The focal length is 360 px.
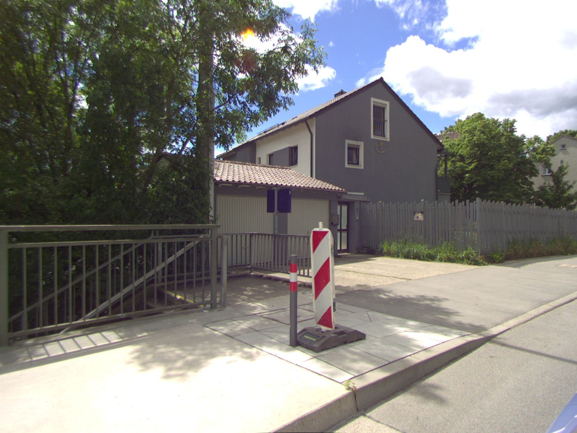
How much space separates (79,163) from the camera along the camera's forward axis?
6385mm

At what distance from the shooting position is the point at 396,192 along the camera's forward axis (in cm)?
1987

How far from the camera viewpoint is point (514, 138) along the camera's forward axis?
1412 inches

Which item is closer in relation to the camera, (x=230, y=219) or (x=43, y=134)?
(x=43, y=134)

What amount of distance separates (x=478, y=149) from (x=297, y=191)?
30697 mm

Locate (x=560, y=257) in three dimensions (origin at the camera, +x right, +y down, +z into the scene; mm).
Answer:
(9661, 1411, 12336)

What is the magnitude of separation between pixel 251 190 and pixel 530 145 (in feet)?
123

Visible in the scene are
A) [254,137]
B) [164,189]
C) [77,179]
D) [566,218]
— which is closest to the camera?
[77,179]

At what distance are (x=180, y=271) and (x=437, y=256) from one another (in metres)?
8.70

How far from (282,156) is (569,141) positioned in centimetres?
4240

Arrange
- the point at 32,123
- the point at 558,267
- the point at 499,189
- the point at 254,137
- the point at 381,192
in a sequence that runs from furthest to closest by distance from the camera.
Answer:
the point at 499,189 → the point at 254,137 → the point at 381,192 → the point at 558,267 → the point at 32,123

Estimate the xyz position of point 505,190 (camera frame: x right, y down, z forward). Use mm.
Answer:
(22832, -2631, 36761)

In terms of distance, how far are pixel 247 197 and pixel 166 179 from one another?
403 cm

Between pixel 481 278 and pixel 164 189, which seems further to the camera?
pixel 481 278

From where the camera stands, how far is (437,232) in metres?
12.4

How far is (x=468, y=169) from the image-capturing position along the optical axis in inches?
1623

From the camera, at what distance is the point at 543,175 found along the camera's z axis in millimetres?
45626

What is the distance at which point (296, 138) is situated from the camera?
18.8 metres

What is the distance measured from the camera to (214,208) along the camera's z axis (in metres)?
9.32

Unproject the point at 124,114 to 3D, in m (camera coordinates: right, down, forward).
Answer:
(-2.83, -1.69, 6.30)

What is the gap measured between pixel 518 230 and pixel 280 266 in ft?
29.5

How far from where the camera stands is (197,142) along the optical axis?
8.63m

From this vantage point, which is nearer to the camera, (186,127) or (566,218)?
(186,127)
